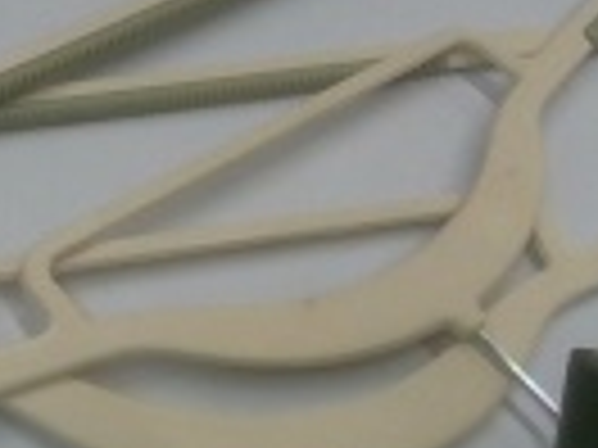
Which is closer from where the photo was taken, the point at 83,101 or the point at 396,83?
the point at 83,101

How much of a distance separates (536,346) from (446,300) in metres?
0.025

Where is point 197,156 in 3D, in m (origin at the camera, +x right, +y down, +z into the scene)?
(-0.027, -0.017, 0.260)

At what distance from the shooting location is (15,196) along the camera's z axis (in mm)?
241

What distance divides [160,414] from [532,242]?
11.0 centimetres

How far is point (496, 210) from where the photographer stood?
0.851ft

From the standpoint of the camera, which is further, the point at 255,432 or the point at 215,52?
the point at 215,52

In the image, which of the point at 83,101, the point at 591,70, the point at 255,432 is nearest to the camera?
the point at 255,432

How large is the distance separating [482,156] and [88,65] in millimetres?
110

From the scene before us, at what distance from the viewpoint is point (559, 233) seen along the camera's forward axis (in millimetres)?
266

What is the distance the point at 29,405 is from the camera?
0.200 m

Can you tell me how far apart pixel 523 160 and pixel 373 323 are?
7.0 cm

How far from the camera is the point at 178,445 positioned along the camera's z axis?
20.1cm

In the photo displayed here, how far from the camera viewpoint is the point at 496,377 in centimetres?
23.0

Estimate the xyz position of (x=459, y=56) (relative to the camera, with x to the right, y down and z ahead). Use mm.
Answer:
(44, -47, 304)

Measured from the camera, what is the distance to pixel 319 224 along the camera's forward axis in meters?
0.252

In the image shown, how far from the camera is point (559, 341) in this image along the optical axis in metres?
0.245

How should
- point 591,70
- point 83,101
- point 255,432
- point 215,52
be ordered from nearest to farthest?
point 255,432 < point 83,101 < point 215,52 < point 591,70

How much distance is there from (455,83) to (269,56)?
0.053 meters

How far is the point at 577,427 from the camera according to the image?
0.326 ft

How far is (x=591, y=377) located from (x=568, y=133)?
203 millimetres

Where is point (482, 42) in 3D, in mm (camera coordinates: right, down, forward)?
(51, -51, 305)
